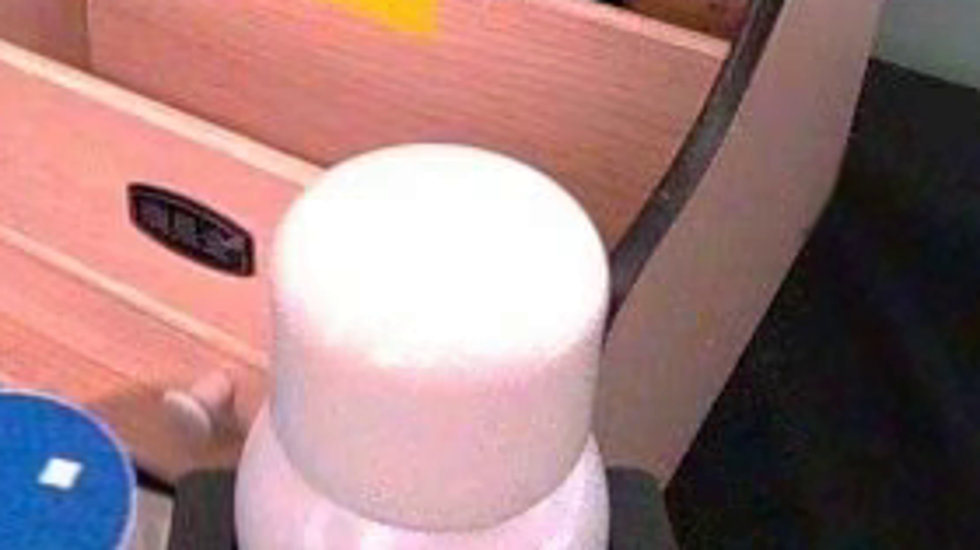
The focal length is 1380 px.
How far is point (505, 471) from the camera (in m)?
0.13
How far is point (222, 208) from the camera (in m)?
0.26
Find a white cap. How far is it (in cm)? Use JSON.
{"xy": [442, 278], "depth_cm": 12.4}
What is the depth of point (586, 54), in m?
0.26
